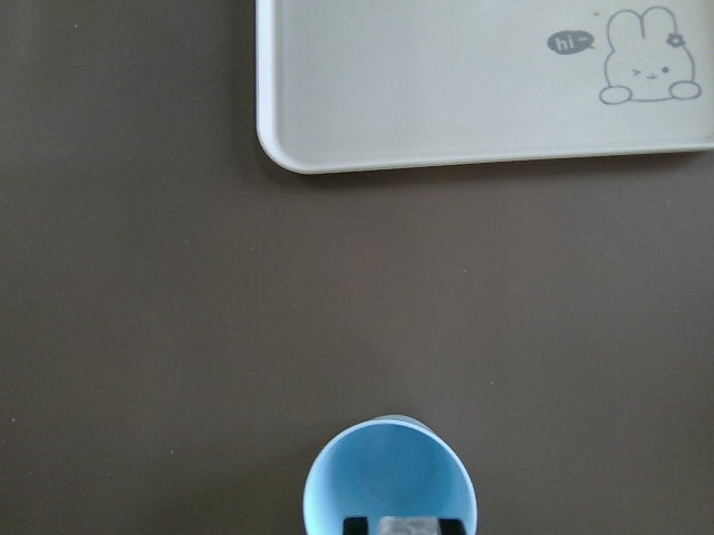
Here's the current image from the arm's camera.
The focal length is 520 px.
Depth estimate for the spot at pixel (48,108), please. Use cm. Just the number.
36.8
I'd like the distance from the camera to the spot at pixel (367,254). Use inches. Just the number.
12.9
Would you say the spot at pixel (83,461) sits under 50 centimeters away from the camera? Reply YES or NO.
YES.
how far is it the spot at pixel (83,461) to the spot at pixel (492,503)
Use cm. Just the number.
25.8
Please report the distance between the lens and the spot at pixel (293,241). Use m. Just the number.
0.334
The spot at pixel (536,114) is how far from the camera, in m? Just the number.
0.324
